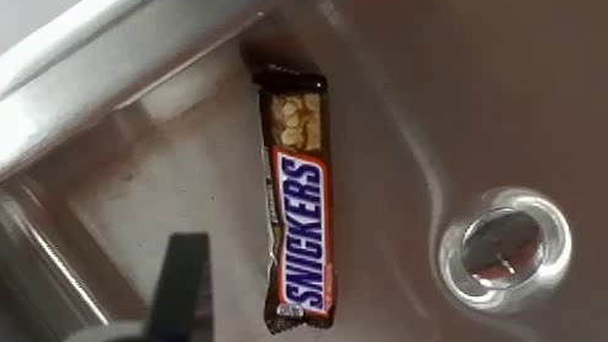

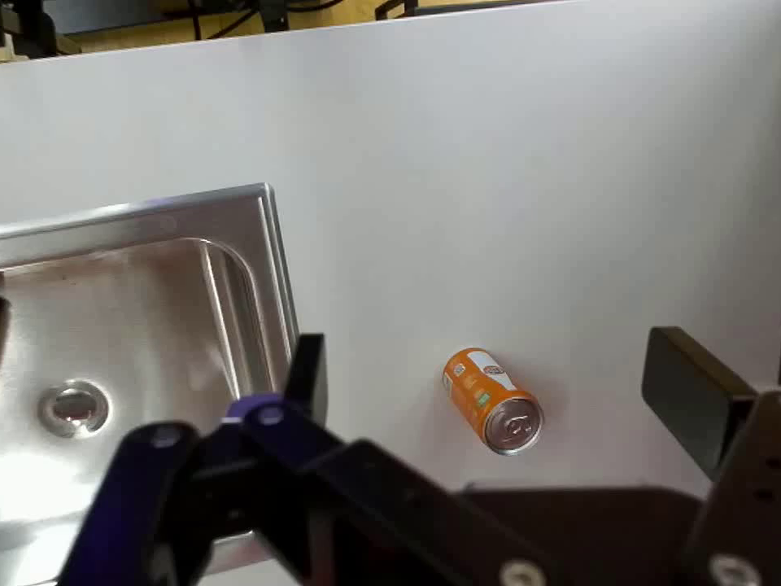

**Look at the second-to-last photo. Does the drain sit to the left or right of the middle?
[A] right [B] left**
A

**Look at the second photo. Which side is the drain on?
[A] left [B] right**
A

